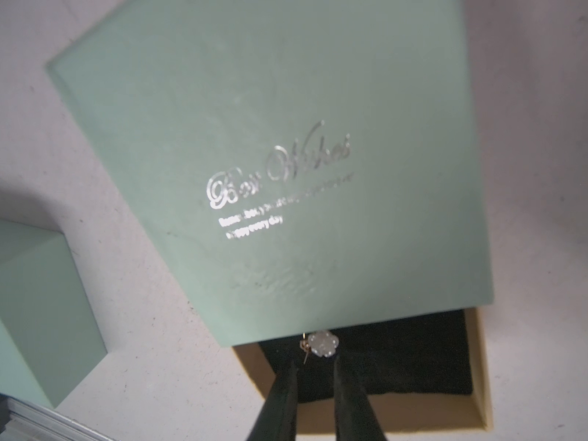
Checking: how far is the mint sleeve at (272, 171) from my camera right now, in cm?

6.6 cm

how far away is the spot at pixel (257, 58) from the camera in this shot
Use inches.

2.2 in

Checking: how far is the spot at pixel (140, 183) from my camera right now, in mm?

74 mm

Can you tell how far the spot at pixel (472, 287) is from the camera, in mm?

67 mm

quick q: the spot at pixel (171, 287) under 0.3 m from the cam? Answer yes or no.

yes

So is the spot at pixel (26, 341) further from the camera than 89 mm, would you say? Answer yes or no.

yes

